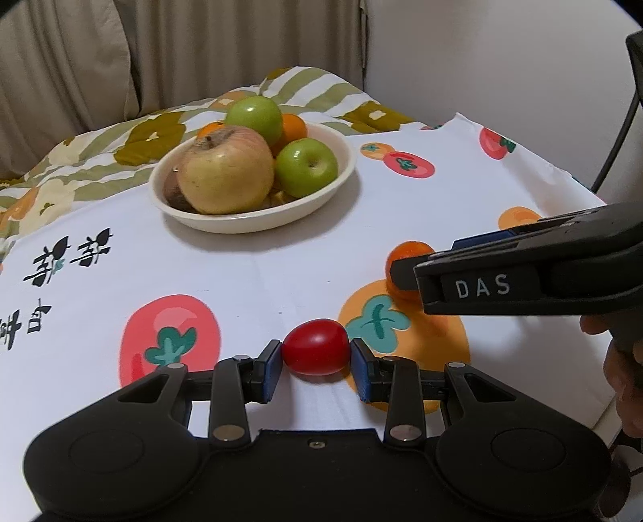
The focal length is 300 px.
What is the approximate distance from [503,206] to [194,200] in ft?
0.968

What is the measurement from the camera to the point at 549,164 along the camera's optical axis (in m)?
0.249

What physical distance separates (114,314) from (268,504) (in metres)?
0.204

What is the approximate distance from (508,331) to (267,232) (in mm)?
198

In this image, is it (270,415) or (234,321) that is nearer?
(270,415)

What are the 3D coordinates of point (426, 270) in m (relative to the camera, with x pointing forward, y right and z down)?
(0.103, 0.039, -0.003)

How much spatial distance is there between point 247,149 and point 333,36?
1353mm

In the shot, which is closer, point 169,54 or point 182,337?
point 182,337

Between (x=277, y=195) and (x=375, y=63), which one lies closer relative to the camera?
(x=277, y=195)

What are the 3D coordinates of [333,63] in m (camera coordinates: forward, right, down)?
(1.165, 0.080, -1.030)

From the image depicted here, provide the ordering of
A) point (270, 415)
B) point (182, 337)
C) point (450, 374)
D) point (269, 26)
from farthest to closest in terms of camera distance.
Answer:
point (269, 26)
point (182, 337)
point (270, 415)
point (450, 374)

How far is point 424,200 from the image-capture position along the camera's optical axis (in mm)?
269

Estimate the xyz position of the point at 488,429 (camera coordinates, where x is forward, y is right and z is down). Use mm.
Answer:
(56, 41, 36)

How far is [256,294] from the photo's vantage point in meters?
0.199

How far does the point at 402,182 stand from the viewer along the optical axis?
288 mm

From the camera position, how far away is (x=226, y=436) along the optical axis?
0.196 feet

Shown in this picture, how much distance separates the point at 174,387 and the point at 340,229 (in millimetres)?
186

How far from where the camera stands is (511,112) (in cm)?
62.7

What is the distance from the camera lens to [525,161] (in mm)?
278

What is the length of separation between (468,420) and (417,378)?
28mm

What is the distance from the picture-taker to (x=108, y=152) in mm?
754

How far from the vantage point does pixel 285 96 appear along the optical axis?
3.073 feet

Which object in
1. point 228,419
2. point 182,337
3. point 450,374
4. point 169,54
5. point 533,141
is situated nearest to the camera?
point 228,419
